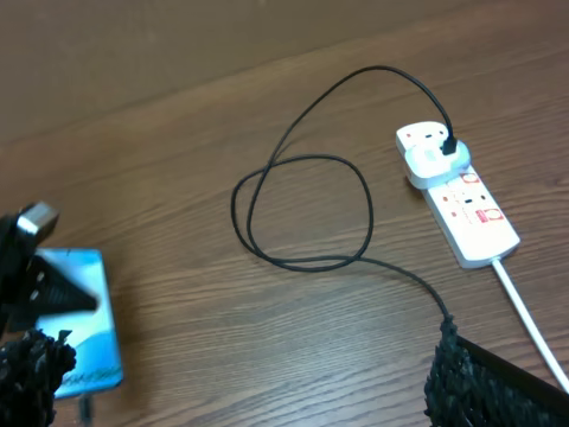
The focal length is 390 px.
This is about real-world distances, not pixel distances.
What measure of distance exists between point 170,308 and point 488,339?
0.364 metres

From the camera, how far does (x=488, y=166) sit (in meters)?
0.517

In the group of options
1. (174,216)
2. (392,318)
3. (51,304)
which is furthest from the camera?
(174,216)

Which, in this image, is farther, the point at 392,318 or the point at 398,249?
the point at 398,249

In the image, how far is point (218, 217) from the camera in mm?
546

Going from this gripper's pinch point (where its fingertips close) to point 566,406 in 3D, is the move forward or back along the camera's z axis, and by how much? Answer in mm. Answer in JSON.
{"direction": "back", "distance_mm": 30}

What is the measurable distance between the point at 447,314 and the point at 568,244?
159 millimetres

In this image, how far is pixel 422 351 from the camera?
0.416 meters

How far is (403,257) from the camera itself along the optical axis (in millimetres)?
473

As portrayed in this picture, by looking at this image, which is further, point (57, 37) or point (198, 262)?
point (57, 37)

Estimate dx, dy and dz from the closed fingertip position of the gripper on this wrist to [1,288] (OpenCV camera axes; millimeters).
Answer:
(-246, 34, 229)

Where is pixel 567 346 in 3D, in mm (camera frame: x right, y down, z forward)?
(276, 131, 401)

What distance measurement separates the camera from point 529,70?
1.933 feet

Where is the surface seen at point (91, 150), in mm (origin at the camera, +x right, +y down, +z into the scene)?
(-353, -116, 674)

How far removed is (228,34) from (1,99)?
1.413ft

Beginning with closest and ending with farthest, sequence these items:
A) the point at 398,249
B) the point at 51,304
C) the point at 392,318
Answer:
the point at 51,304
the point at 392,318
the point at 398,249

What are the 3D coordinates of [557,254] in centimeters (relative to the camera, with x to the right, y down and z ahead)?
(29.9, 4.5, 44.8)

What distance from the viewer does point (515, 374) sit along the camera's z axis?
74 mm

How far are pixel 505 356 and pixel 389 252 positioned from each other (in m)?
0.154

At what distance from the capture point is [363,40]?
2.270 ft

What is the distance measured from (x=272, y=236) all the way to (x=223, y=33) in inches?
14.73

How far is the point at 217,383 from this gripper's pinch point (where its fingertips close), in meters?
0.375

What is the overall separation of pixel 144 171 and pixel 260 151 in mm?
198

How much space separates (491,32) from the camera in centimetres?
64.4

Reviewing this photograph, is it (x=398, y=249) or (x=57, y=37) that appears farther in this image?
(x=57, y=37)

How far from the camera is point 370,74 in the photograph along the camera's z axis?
64.6 centimetres

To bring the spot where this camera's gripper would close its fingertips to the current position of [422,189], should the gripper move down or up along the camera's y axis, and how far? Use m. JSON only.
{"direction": "up", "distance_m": 0.065}
